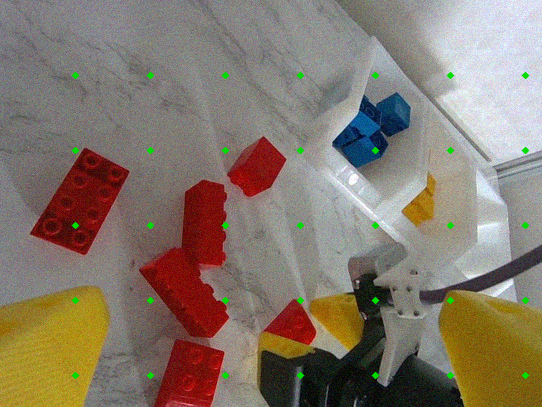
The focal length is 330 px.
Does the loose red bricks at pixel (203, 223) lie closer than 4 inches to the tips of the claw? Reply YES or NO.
NO

